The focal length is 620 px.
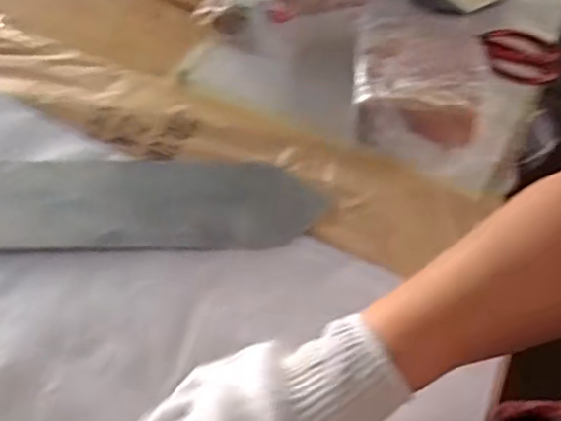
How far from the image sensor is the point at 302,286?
19.43 inches

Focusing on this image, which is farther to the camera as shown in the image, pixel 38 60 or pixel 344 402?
pixel 38 60

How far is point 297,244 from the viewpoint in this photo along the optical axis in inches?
20.53

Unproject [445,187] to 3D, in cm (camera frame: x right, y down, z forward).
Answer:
(15.6, -2.2, 59.1)

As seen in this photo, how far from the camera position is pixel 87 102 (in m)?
0.603

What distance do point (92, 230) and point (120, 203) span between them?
0.110ft

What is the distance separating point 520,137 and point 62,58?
0.482m

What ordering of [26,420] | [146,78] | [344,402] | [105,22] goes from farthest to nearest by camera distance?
1. [105,22]
2. [146,78]
3. [26,420]
4. [344,402]

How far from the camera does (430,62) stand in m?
0.605

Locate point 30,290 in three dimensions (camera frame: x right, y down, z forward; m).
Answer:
(-0.186, 0.059, 0.464)

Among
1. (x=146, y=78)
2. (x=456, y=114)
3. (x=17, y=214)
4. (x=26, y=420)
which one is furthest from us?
(x=146, y=78)

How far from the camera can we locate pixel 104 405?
41.9 cm

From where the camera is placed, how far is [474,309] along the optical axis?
0.358 meters

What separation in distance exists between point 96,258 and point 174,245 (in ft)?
0.201

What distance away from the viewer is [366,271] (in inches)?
20.01

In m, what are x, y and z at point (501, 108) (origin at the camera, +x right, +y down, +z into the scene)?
(0.205, -0.094, 0.576)

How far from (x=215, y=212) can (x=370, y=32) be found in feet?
0.872

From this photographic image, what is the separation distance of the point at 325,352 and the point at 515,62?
515 millimetres

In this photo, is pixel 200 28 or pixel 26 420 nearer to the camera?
pixel 26 420

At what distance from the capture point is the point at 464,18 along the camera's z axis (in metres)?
0.754

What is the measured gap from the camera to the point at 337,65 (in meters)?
0.679

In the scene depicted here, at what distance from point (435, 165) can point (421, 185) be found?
0.93 inches
